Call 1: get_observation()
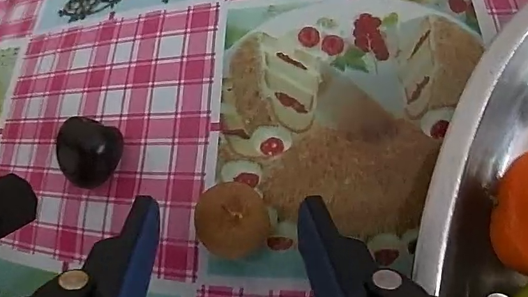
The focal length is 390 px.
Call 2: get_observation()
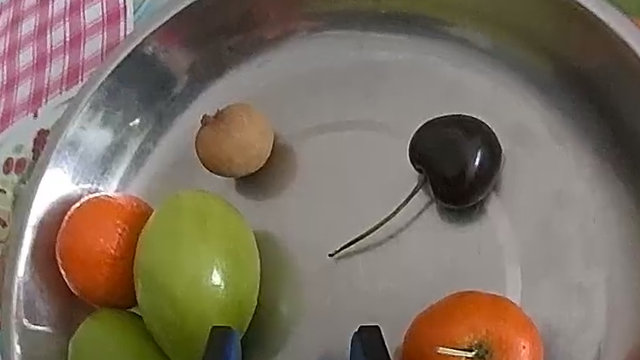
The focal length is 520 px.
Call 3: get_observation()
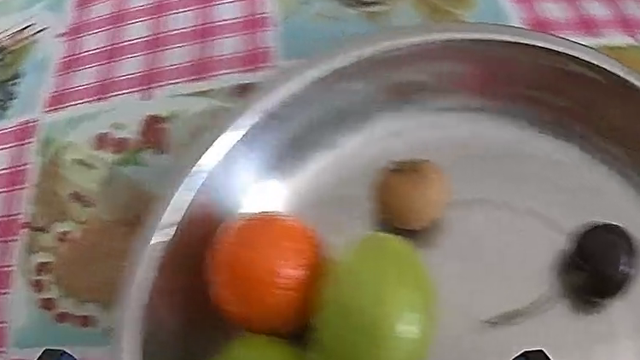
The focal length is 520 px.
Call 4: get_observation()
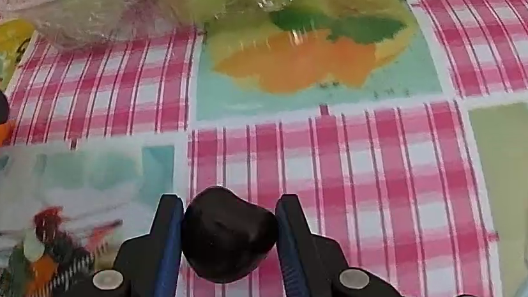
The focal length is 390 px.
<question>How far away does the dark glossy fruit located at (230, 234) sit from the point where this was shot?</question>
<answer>110 mm.</answer>
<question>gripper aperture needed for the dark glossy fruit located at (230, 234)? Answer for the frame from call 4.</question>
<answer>28 mm.</answer>
